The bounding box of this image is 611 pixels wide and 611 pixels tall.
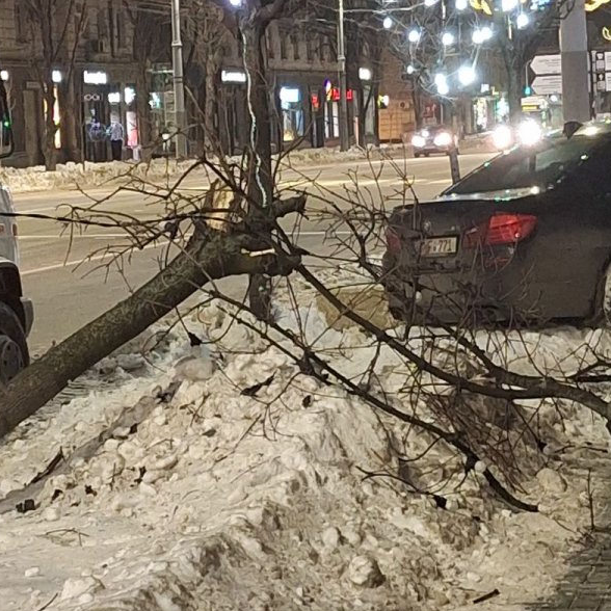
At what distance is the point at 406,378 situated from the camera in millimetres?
7444

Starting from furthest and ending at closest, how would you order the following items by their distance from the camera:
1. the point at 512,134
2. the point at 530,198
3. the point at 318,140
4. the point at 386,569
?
the point at 318,140 → the point at 512,134 → the point at 530,198 → the point at 386,569

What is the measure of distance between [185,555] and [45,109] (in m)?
49.7

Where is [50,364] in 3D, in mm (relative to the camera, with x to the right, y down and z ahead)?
(-1111, 256, 6578)

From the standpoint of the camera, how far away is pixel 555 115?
56552 mm

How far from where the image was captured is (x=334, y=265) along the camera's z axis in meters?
8.06

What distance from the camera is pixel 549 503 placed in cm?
694

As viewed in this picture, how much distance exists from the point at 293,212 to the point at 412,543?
1.80 metres

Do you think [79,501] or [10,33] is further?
[10,33]

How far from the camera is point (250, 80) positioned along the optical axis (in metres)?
10.3

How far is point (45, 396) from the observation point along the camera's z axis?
655cm

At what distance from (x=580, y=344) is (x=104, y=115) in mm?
55313

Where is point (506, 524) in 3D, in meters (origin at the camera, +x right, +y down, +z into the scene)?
(0.88, 0.96, 6.56)

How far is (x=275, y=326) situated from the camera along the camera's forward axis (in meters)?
6.79

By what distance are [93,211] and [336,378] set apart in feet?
4.82

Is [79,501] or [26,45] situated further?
[26,45]

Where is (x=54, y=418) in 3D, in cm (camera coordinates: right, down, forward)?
(-143, 64, 860)

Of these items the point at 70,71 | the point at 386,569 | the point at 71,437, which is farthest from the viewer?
the point at 70,71

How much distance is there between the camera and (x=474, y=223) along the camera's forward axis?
33.8 feet

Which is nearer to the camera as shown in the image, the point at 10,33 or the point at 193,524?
the point at 193,524

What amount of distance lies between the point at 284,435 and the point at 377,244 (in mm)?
1571

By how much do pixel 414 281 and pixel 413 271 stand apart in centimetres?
20

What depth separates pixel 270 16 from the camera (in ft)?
35.9
